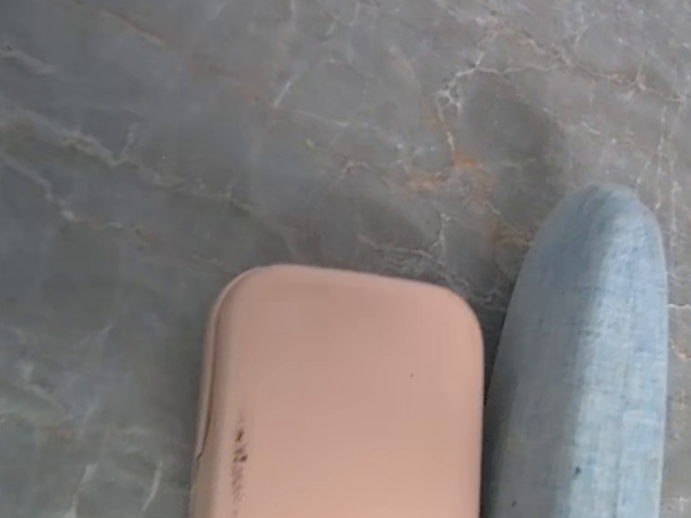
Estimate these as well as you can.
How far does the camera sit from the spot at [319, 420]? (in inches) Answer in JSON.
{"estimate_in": 5.8}
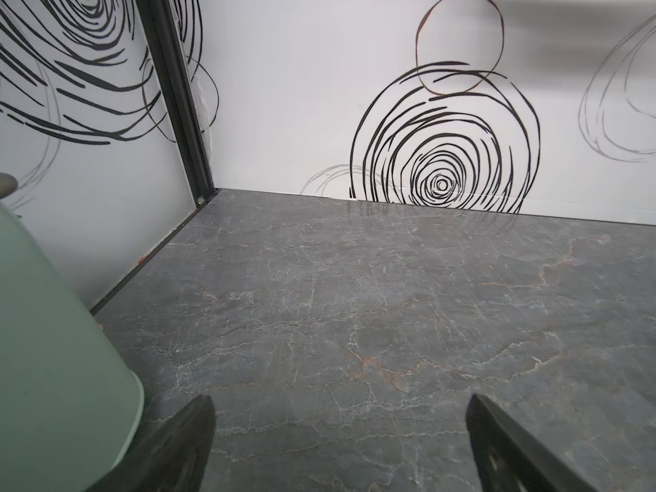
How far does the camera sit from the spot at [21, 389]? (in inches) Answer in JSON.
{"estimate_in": 4.7}
